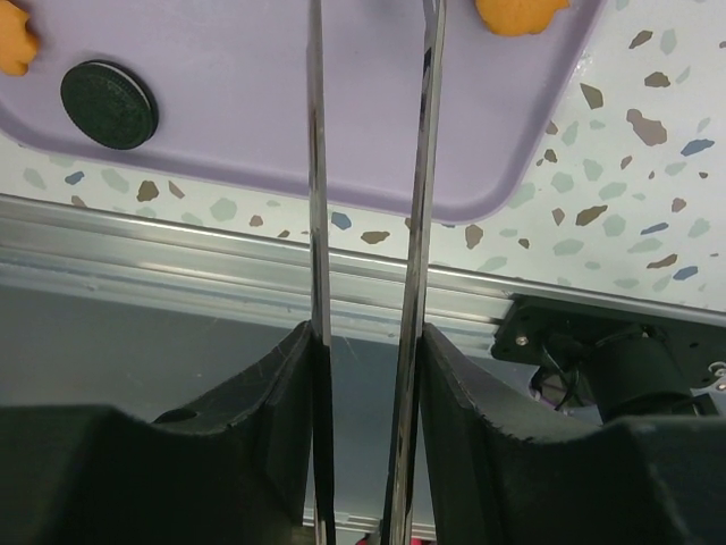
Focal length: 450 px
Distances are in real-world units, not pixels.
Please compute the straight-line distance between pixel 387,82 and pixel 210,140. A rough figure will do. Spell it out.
eleven centimetres
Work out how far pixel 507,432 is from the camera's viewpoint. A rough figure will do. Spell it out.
six centimetres
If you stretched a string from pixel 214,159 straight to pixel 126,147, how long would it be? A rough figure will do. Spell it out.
five centimetres
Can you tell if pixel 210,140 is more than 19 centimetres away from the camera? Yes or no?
yes
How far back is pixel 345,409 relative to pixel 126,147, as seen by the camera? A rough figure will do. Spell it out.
twenty centimetres
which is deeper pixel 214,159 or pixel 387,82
pixel 214,159
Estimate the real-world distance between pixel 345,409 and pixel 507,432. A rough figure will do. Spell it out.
forty-one centimetres
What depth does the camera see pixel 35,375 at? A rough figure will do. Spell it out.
forty-four centimetres
